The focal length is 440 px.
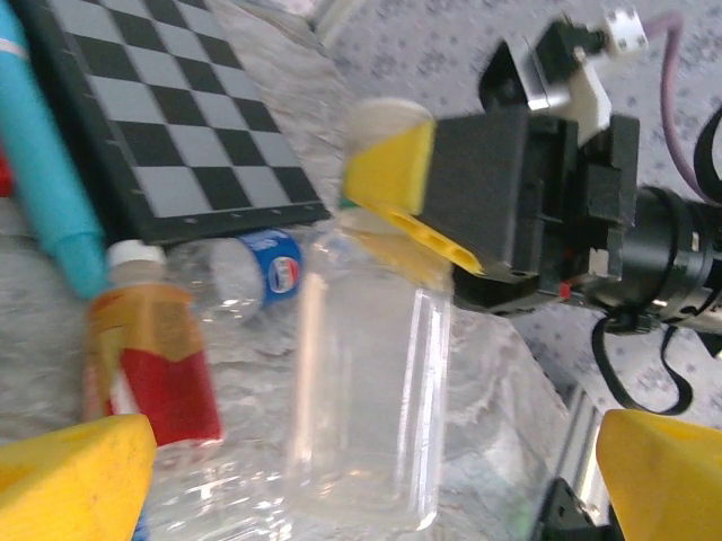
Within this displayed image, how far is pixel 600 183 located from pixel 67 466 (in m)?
0.16

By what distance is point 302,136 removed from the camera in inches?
20.47

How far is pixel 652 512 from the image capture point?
0.08 meters

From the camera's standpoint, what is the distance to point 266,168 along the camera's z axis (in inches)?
15.04

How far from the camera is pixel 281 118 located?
1.674 feet

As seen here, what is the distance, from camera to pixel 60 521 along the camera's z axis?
6.8 centimetres

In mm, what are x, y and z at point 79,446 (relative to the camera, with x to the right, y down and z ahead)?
(-49, 30, 75)

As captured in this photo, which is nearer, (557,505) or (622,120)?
(622,120)

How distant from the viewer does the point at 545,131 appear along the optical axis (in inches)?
6.40

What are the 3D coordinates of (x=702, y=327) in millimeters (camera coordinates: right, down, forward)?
(147, 25, 191)

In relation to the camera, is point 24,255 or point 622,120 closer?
point 622,120

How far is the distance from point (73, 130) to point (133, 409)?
0.642 ft

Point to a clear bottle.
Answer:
(367,372)

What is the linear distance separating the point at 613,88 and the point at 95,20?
1.894 ft

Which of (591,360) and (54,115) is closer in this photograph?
(54,115)

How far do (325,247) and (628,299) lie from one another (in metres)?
0.12

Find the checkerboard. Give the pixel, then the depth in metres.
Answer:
(191, 113), 0.354 metres

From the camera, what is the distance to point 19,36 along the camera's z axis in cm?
29.3

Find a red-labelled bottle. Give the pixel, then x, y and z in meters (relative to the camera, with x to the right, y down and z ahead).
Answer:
(152,362), at (-0.106, 0.045, 0.218)

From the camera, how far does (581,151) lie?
0.540 feet
